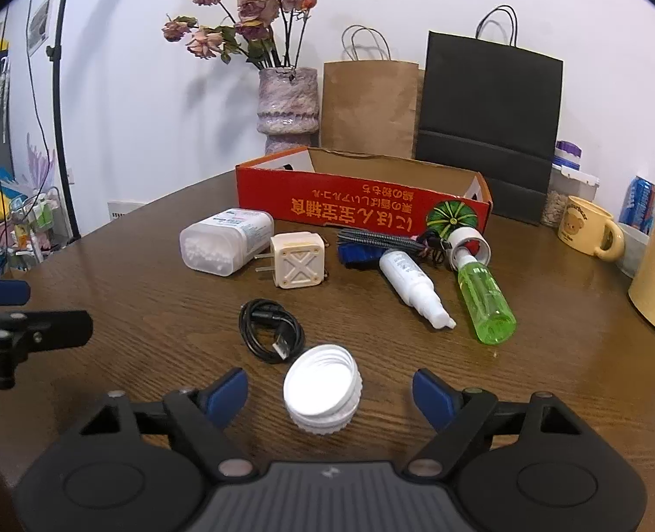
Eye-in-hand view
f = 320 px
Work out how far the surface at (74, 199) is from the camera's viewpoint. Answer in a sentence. Its depth is about 124.3 centimeters.
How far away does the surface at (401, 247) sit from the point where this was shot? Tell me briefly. 28.9 centimeters, roughly.
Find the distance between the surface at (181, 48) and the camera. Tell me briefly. 72.5 centimeters or so.
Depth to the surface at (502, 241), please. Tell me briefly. Looks like 41.7 centimeters.
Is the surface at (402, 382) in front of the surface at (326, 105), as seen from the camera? yep
